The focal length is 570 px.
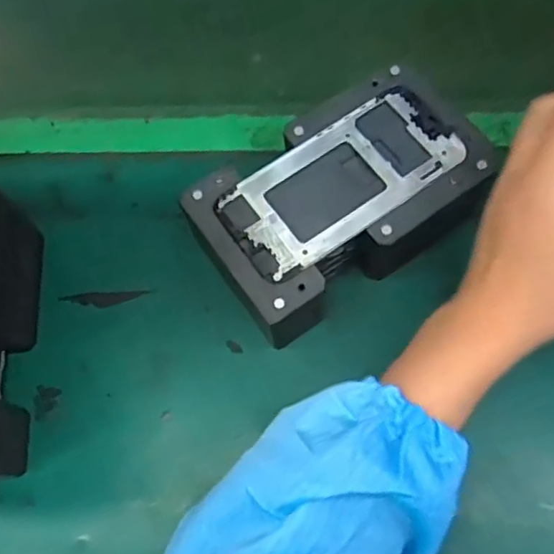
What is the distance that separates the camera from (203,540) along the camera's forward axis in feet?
0.999

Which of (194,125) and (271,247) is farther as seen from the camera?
(194,125)

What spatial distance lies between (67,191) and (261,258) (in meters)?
0.188

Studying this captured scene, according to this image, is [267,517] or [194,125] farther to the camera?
[194,125]

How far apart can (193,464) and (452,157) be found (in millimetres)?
267

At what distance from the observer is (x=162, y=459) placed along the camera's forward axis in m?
0.379

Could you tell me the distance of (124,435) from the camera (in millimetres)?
382

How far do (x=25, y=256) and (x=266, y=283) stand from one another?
0.605ft

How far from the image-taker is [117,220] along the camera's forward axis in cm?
43.8

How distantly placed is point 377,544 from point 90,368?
0.734 ft

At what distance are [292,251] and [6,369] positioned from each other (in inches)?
8.54

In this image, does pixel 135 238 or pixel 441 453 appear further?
pixel 135 238

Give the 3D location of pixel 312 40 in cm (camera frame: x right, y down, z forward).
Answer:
(3.0, -20.2, 48.7)

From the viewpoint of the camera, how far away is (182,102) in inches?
19.68

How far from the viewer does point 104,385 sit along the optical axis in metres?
0.389

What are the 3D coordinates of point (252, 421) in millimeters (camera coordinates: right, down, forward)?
(-17, 99, 387)

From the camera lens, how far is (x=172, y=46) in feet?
1.674

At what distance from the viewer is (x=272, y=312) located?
1.116 feet

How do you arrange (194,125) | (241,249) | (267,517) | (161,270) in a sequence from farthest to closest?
1. (194,125)
2. (161,270)
3. (241,249)
4. (267,517)

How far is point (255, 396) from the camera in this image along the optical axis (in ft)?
1.278

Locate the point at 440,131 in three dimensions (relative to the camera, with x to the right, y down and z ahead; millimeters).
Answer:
(109, -97, 380)

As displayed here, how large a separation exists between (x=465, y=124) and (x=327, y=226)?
115 mm

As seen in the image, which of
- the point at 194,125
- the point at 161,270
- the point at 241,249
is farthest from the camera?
the point at 194,125
